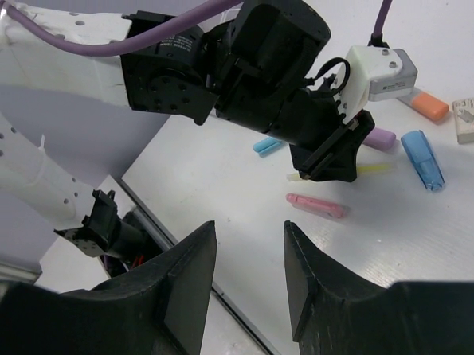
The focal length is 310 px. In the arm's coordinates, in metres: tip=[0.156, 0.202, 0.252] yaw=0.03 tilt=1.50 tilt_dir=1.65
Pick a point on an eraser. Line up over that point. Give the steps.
Eraser: at (469, 111)
Going straight down, the gripper lands at: (383, 323)
Error right in the picture ≈ 0.148 m
Error up in the picture ≈ 0.210 m
Picture right, in the arm's axes = (cos(yaw), sin(yaw)) = (cos(0.03), sin(0.03)) = (1.000, 0.030)
Picture up, in the arm's axes = (-sin(yaw), cos(yaw)) = (-0.030, 1.000)
Move = error right × picture right + error up × picture up = 0.148 × (1.000, 0.030) + 0.210 × (-0.030, 1.000) = (0.142, 0.214) m
Goal = tip + move = (0.156, 0.202) + (0.142, 0.214) = (0.298, 0.416) m
Length of the move = √(0.142² + 0.214²) = 0.257 m
Already lined up (within 0.02 m)? 0.257 ≥ 0.02, so no
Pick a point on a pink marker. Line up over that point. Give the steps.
Pink marker: at (313, 204)
Going straight down, the gripper lands at: (383, 323)
Error right in the picture ≈ -0.056 m
Error up in the picture ≈ 0.151 m
Picture right, in the arm's axes = (cos(yaw), sin(yaw)) = (cos(0.03), sin(0.03)) = (1.000, 0.030)
Picture up, in the arm's axes = (-sin(yaw), cos(yaw)) = (-0.030, 1.000)
Move = error right × picture right + error up × picture up = -0.056 × (1.000, 0.030) + 0.151 × (-0.030, 1.000) = (-0.061, 0.149) m
Goal = tip + move = (0.156, 0.202) + (-0.061, 0.149) = (0.095, 0.351) m
Length of the move = √((-0.061)² + 0.149²) = 0.161 m
Already lined up (within 0.02 m)? 0.161 ≥ 0.02, so no
